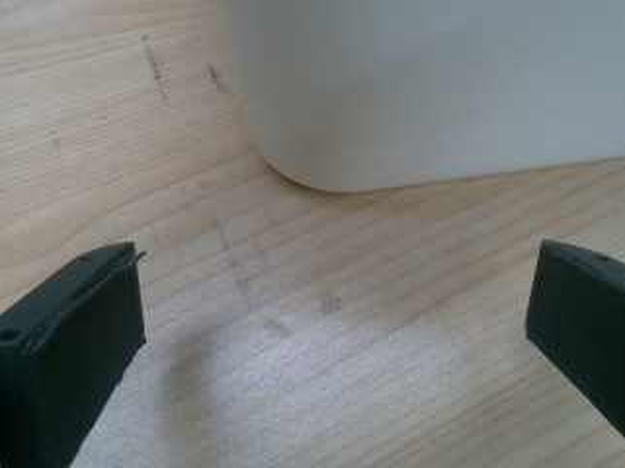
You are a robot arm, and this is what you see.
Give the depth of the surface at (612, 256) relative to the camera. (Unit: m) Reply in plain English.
I'd say 0.128 m.
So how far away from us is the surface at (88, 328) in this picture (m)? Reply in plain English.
Roughly 0.069 m.
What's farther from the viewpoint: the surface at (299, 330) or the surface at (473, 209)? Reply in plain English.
The surface at (473, 209) is the farther one.
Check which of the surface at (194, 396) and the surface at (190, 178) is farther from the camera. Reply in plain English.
The surface at (190, 178) is further.
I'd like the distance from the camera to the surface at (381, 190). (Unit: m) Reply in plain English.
The depth is 0.139 m.
